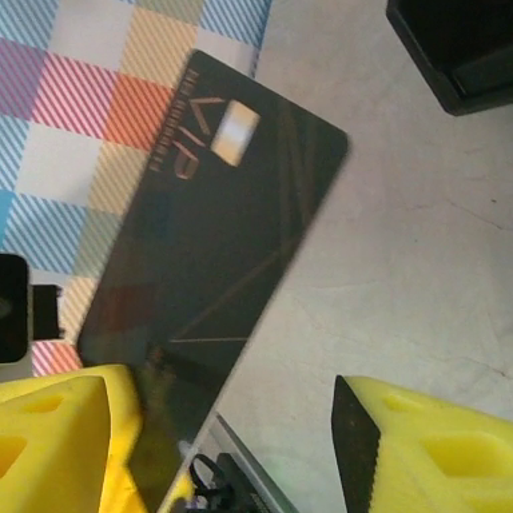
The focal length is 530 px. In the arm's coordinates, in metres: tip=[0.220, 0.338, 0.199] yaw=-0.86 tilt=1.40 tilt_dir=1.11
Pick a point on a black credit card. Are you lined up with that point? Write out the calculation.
Black credit card: at (243, 163)
Going straight down, the gripper lands at: (221, 403)
Offset right in the image ≈ 0.022 m
Offset up in the image ≈ 0.036 m
Image right, in the arm's axes = (cos(yaw), sin(yaw)) = (cos(-0.86), sin(-0.86)) = (0.652, -0.758)
Image up, in the arm's axes = (-sin(yaw), cos(yaw)) = (0.758, 0.652)
Move = offset right × image right + offset up × image up = 0.022 × (0.652, -0.758) + 0.036 × (0.758, 0.652) = (0.042, 0.007) m
New position = tip + move = (0.220, 0.338) + (0.042, 0.007) = (0.262, 0.345) m
Distance to move = √(0.042² + 0.007²) = 0.043 m
Lined up (within 0.02 m)? 0.043 ≥ 0.02, so no
